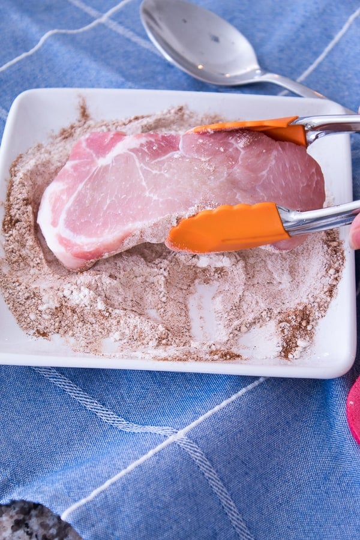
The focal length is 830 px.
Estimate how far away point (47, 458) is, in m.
0.395
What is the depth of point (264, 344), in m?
0.410
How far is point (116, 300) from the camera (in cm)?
41.7
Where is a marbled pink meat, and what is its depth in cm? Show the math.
Position in the image: (165, 186)
Edge pixels: (40, 210), (314, 162)
Size in the image = sqrt((314 - 40)**2 + (210 - 162)**2) = 278 px
Physical size ~ 14.0 cm
Depth = focal length * physical size / size in the image = 830 * 14.0 / 278 = 41.8 cm
